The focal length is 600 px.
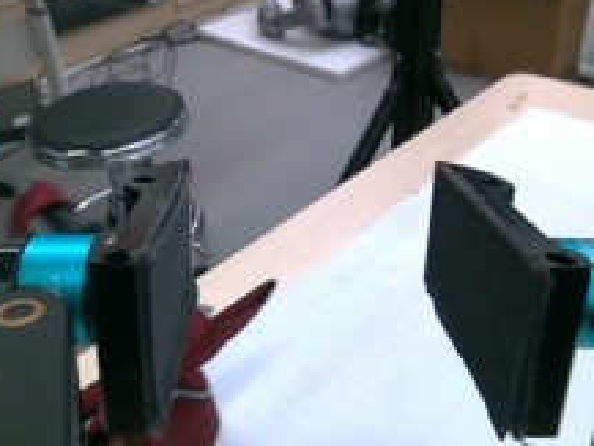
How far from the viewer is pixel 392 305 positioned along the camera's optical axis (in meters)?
0.389

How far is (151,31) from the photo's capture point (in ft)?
8.715

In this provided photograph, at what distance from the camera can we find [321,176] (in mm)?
1683

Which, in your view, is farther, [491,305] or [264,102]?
[264,102]

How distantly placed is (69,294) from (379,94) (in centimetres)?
204.9

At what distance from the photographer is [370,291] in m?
0.400

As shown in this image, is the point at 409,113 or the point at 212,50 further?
the point at 212,50

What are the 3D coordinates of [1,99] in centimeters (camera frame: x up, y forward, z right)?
(46.5, 214.5, -111.9)

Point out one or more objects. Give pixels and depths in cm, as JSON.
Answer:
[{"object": "cloth", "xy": [187, 430], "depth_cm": 27.0}]

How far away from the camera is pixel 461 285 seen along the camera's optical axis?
0.098 metres

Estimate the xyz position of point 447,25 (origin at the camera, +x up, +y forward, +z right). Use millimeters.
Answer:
(695, 2087, 527)

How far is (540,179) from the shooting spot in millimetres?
492

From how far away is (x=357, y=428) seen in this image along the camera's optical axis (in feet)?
1.054

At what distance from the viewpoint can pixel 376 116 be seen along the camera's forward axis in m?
1.472

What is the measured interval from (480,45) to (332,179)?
82.1 centimetres

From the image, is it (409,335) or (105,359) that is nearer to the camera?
(105,359)

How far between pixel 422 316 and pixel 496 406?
30.0 cm

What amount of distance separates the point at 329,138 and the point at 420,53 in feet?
1.646
